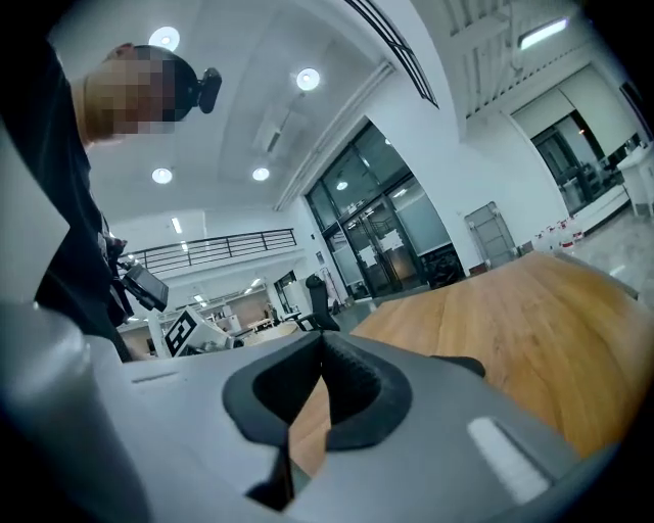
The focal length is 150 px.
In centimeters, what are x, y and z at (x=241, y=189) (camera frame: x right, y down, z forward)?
(-248.9, -206.6, 420.3)

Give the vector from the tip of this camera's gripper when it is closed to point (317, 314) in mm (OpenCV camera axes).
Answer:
(-59, 582, 1553)

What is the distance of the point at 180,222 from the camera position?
3.569 m

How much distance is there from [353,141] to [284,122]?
1834 millimetres

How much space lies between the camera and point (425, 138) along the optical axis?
215.8cm

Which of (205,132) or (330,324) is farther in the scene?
(205,132)

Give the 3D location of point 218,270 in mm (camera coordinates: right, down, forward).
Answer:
(-2890, 364, 3787)

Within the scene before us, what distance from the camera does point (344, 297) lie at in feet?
15.157

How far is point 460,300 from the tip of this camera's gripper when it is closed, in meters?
0.710

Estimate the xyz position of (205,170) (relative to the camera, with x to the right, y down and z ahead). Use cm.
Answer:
(-296.4, -220.2, 305.6)

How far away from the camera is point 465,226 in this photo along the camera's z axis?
83.28 inches

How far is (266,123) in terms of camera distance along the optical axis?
2777mm

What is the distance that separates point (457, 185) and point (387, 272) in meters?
2.451

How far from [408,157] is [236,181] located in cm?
440.5

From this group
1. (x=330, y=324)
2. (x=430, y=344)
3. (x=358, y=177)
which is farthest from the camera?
(x=358, y=177)

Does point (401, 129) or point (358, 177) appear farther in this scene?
point (358, 177)

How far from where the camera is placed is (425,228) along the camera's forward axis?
2.939 m

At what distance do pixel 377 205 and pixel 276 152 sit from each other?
3070mm

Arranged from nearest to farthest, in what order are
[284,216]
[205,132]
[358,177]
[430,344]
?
[430,344], [205,132], [358,177], [284,216]

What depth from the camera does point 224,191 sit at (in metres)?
3.919

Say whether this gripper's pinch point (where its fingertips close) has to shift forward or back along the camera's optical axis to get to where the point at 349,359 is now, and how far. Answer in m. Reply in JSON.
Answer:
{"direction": "back", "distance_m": 0.032}

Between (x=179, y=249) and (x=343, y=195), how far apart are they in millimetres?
4927

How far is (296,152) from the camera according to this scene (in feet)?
12.918

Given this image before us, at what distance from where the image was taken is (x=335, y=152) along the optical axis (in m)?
3.774

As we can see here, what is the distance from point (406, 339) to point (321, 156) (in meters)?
4.681

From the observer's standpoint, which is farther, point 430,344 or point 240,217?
point 240,217

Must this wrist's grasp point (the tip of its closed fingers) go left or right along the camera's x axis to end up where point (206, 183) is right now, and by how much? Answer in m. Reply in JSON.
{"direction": "left", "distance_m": 3.128}
